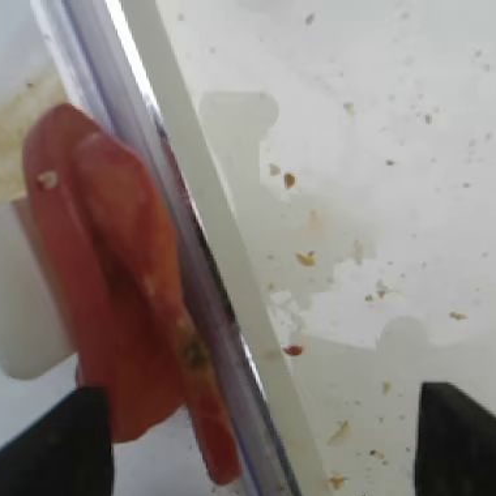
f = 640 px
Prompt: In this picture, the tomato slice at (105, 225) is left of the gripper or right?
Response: Left

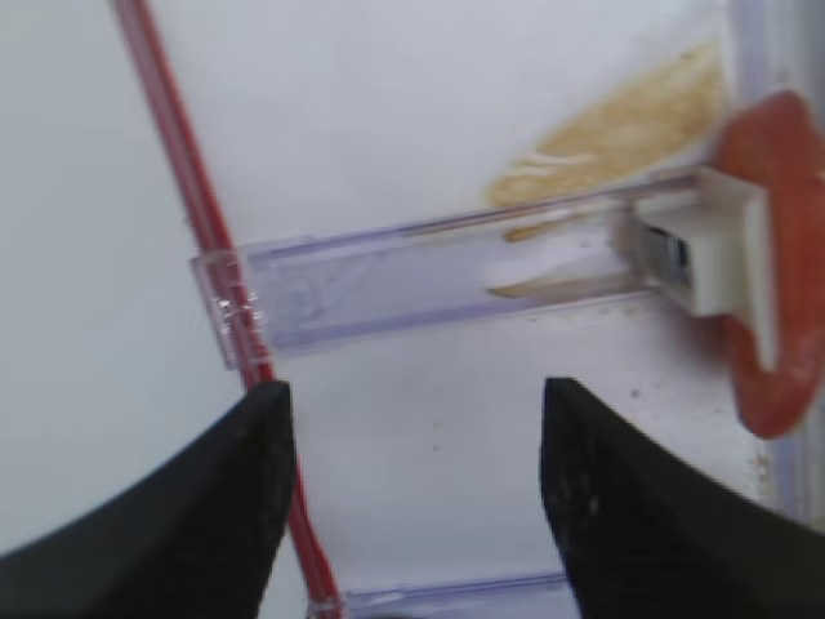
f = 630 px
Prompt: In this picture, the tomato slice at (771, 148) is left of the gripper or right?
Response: Right

